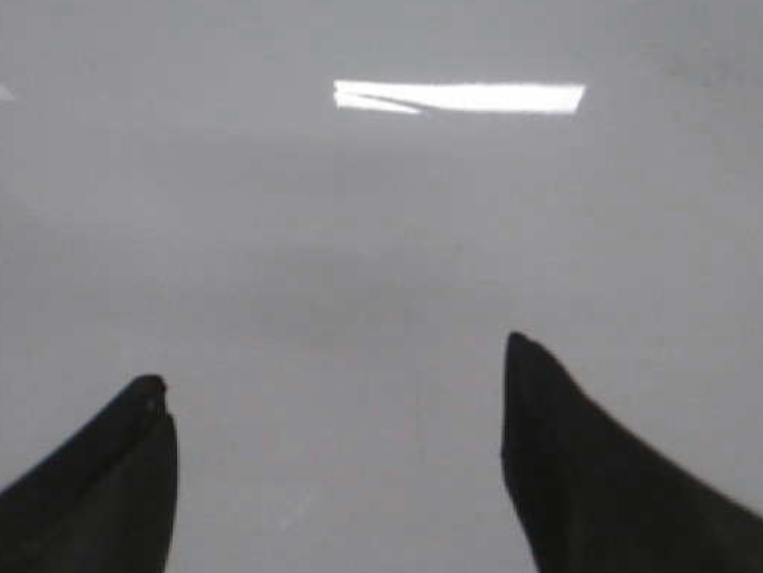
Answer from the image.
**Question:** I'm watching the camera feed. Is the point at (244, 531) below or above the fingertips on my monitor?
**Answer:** In the camera image, the point at (244, 531) is below the fingertips.

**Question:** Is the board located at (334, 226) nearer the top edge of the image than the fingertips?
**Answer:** Yes.

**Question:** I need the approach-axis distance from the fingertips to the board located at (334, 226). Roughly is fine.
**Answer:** 10 in along the approach axis.

